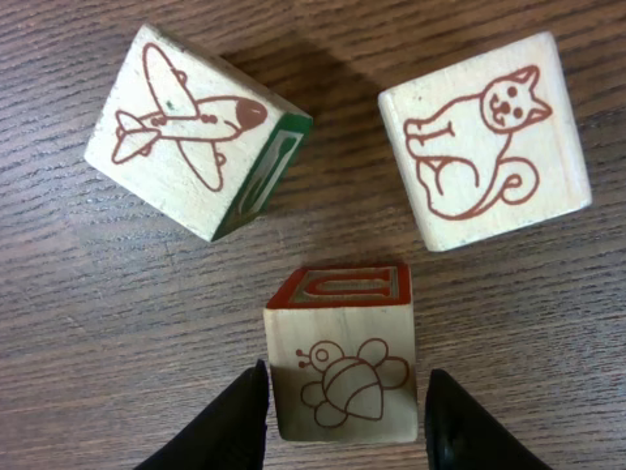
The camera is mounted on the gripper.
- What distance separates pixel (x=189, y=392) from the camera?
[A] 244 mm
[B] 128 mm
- [B]
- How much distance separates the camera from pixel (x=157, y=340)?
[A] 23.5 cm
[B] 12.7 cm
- [B]
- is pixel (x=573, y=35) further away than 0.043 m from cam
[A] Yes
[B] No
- [A]
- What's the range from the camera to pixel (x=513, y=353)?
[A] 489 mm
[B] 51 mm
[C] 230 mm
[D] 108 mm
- [D]
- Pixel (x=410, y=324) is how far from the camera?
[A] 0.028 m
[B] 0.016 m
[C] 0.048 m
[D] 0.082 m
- [D]
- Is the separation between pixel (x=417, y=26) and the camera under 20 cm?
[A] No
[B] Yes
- [B]
